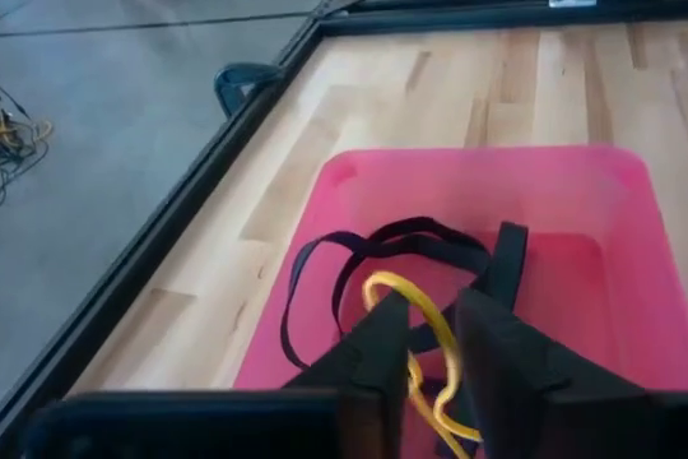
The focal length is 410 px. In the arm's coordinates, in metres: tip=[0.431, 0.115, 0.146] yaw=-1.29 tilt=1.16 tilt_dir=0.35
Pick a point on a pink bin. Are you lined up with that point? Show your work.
Pink bin: pixel (600, 297)
Going straight down, the gripper lands at: (458, 450)
Gap right in the picture ~ 0.093 m
Gap up in the picture ~ 0.085 m
Picture right, in the arm's axes = (cos(yaw), sin(yaw)) = (cos(-1.29), sin(-1.29)) = (0.277, -0.961)
Picture up, in the arm's axes = (-sin(yaw), cos(yaw)) = (0.961, 0.277)
Move = gap right * picture right + gap up * picture up = 0.093 * (0.277, -0.961) + 0.085 * (0.961, 0.277) = (0.107, -0.066) m
Target = tip + move = (0.431, 0.115) + (0.107, -0.066) = (0.538, 0.049) m
Distance to move = sqrt(0.107**2 + (-0.066)**2) = 0.126 m
Lined up (within 0.02 m)? 0.126 >= 0.02, so no
